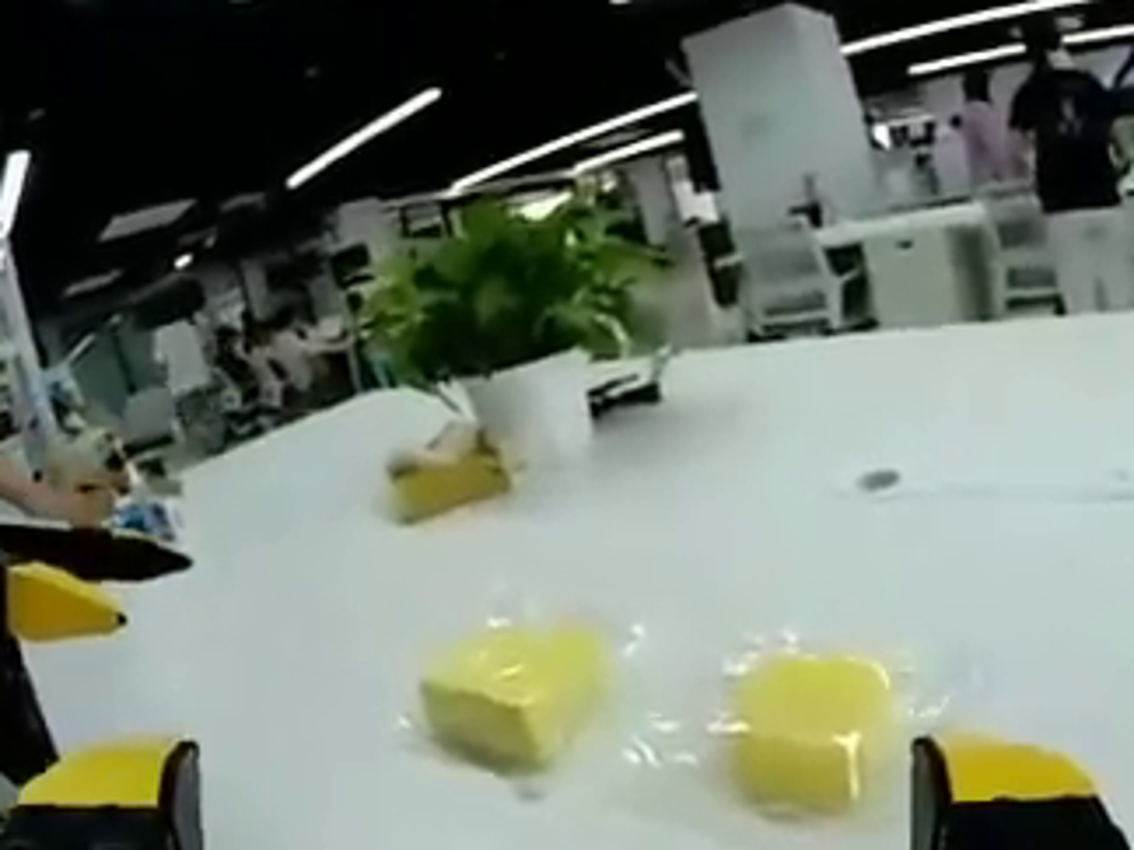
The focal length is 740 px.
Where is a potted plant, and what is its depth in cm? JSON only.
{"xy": [498, 313], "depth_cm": 80.3}
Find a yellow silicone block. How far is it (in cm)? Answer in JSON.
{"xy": [810, 725], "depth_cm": 28.2}
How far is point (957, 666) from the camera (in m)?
0.332
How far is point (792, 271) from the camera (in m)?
3.406
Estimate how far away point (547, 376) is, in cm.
87.3
